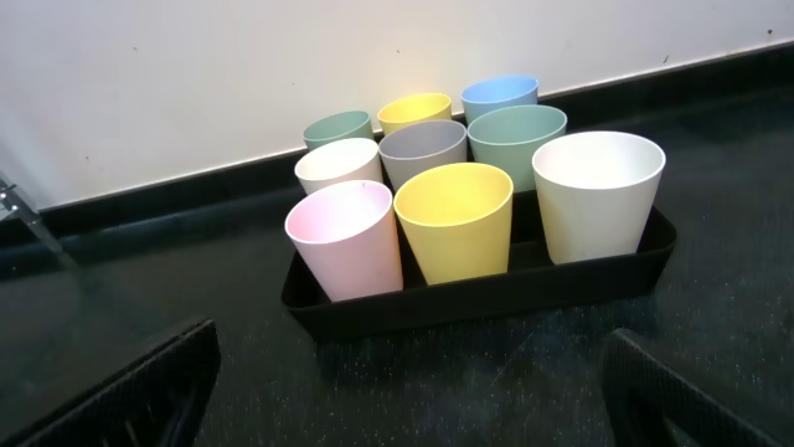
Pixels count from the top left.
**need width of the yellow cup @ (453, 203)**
about 6.6 centimetres

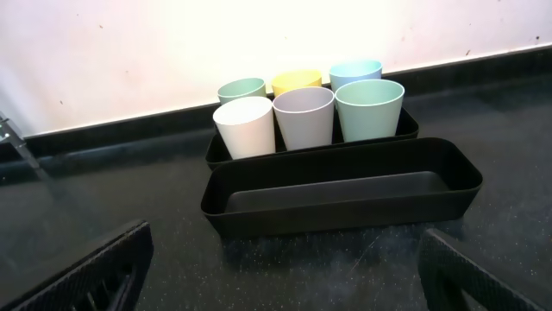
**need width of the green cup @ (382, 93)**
about 7.0 centimetres

